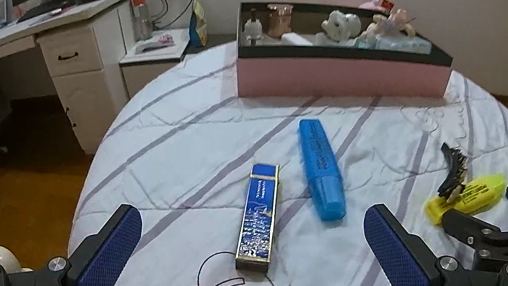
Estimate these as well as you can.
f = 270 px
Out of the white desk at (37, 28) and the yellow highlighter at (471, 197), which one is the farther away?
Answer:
The white desk
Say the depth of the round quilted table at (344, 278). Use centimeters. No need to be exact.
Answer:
13 cm
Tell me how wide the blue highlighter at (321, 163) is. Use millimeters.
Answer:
26 mm
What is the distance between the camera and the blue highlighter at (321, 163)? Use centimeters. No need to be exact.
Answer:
19 cm
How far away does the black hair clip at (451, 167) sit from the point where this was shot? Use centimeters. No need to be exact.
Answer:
18 cm
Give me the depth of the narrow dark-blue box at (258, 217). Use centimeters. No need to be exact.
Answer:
16 cm
